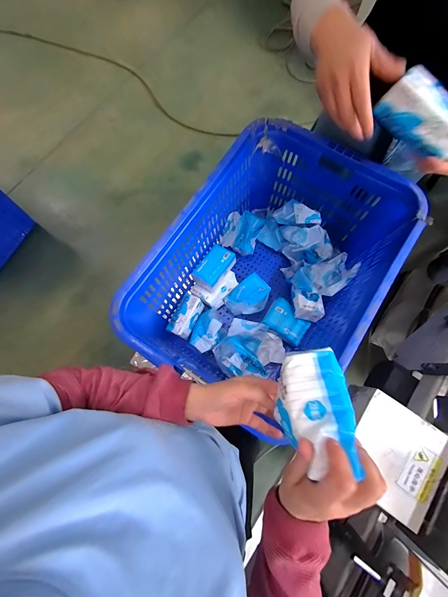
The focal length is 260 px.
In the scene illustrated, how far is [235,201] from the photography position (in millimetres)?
780

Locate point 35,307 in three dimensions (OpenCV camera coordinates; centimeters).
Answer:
(-97.3, 4.4, 132.3)

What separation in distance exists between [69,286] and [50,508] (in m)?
1.40

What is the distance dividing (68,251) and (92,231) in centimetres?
17.4

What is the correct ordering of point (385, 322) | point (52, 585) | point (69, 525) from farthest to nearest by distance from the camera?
point (385, 322), point (69, 525), point (52, 585)

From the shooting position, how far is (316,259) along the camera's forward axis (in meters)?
0.81

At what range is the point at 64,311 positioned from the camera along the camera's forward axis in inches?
50.46

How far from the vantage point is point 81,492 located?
0.20m

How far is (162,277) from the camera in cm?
64.4

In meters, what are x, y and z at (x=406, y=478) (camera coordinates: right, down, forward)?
(0.290, 0.287, 0.408)

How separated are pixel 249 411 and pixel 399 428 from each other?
268mm

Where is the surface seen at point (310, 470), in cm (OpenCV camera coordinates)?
(8.4, 16.8, 25.1)

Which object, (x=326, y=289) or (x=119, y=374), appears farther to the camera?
(x=326, y=289)

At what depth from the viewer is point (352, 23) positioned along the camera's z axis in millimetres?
332

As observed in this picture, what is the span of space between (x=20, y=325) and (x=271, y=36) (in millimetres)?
2203

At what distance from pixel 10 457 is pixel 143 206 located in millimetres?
1451

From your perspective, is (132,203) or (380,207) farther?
(132,203)

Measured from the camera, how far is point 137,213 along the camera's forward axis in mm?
1458

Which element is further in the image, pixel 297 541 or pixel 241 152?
pixel 241 152

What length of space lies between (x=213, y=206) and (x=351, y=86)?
1.258 ft

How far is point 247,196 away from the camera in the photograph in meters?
0.83

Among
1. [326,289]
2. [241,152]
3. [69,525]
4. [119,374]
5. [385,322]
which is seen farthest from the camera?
[385,322]

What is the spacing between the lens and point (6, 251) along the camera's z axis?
1259mm
